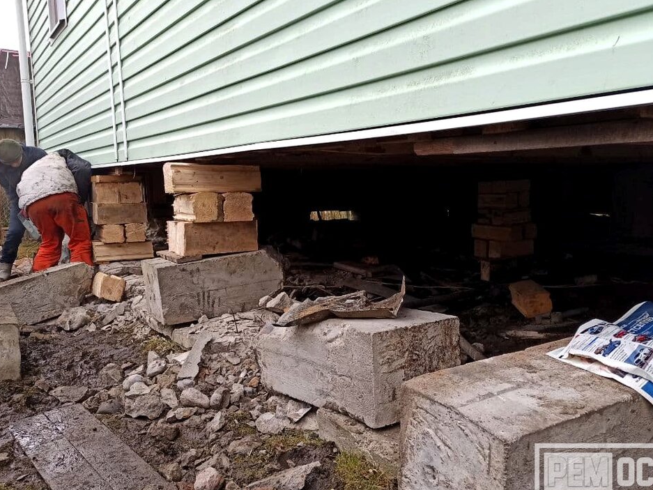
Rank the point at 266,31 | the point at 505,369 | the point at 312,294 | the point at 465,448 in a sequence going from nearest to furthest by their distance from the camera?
the point at 465,448 < the point at 505,369 < the point at 266,31 < the point at 312,294

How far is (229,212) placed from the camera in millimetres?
4148

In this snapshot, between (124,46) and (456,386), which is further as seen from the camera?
(124,46)

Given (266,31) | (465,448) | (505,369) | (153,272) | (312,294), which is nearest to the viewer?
(465,448)

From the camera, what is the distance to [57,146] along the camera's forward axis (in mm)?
9240

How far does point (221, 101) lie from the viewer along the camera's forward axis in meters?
3.81

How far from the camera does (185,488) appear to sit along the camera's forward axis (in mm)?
2370

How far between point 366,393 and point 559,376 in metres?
0.85

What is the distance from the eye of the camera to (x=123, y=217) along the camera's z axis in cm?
602

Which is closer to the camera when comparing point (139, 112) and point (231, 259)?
point (231, 259)

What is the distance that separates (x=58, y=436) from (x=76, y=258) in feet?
10.9

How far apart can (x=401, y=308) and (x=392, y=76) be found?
1183 mm

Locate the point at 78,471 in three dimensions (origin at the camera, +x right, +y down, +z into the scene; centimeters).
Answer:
(-122, 111, 260)

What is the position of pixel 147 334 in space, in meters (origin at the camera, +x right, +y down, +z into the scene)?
(-1.51, 0.75, 4.43)

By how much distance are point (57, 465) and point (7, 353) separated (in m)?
1.50

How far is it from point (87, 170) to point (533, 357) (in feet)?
19.4

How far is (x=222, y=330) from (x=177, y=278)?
55 cm

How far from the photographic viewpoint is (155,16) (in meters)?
4.56

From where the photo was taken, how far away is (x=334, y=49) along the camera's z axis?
2680mm

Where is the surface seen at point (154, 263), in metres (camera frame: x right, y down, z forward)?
(-1.37, 0.14, 4.20)

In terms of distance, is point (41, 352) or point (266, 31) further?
point (41, 352)

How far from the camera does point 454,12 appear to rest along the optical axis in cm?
202

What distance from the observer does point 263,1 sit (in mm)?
3201
